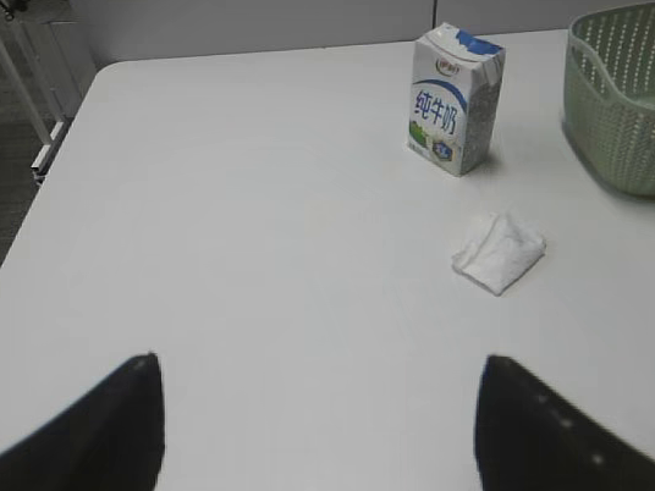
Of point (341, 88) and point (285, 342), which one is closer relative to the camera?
point (285, 342)

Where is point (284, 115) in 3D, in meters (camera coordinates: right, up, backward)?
(-0.043, 0.128, -0.587)

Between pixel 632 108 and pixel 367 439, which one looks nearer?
pixel 367 439

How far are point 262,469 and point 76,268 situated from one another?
220 mm

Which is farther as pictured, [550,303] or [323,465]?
[550,303]

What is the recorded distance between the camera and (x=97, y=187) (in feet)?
1.704

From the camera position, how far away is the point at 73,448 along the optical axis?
0.082 meters

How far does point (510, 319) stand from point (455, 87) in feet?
0.564

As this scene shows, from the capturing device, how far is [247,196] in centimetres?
50.9

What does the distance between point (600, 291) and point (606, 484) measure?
0.378m

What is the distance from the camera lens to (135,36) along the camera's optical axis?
2.136 ft

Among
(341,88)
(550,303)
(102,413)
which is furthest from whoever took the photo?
(341,88)

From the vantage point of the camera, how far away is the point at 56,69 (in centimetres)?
116.9

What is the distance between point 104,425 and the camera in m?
0.090

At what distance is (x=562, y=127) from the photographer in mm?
554

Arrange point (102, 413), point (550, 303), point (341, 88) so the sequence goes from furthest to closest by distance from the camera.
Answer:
1. point (341, 88)
2. point (550, 303)
3. point (102, 413)

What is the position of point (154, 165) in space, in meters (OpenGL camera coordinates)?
(-0.156, 0.072, -0.538)

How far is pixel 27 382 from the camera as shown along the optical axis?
38.7cm

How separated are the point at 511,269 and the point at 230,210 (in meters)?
0.226

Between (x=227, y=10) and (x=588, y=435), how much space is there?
0.630 meters

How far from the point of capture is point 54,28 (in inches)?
41.30

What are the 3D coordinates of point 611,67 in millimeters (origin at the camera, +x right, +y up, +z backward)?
(246, 154, -533)

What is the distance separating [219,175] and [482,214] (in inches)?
8.92
